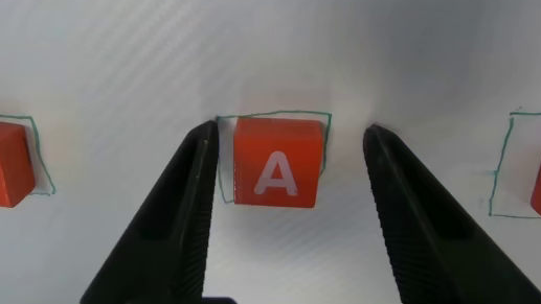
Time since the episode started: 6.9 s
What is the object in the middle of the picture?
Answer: It is a red-orange block with a white letter A on it.
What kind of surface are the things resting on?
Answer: A plain, pale surface
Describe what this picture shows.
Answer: Two black gripper fingers are on either side of a red-orange block marked with an A, with parts of two more reddish blocks at the left and right edges and green outlines drawn around the blocks.
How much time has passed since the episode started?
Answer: 6.9 seconds
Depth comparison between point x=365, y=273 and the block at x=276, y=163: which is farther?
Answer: point x=365, y=273
